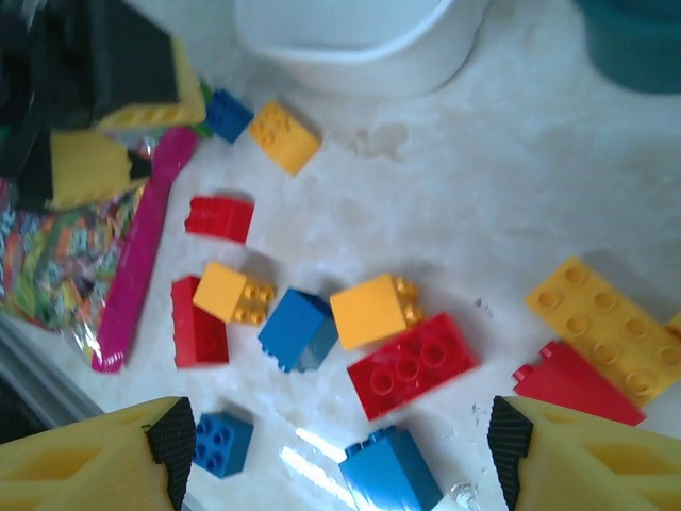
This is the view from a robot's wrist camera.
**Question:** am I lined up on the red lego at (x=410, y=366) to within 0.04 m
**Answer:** No.

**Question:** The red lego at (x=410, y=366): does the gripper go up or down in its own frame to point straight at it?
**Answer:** Shift down.

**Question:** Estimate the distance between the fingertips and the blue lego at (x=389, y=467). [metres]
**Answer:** Looks like 0.129 m.

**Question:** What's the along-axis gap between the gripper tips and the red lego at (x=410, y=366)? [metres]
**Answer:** 0.104 m or so.

